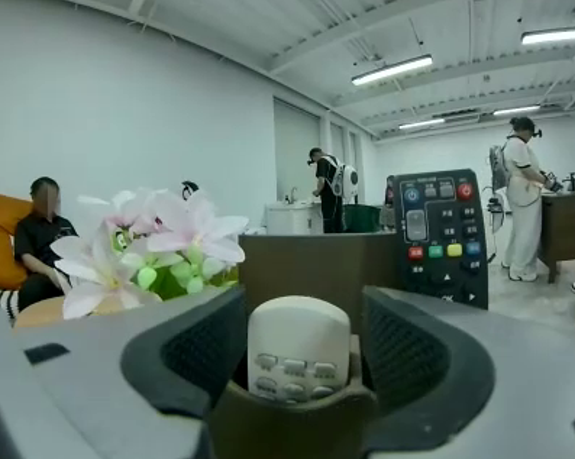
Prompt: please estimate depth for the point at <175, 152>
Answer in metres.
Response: 2.04m

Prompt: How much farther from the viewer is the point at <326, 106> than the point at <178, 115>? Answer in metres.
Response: 1.85m

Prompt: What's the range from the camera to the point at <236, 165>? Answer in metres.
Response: 2.60m

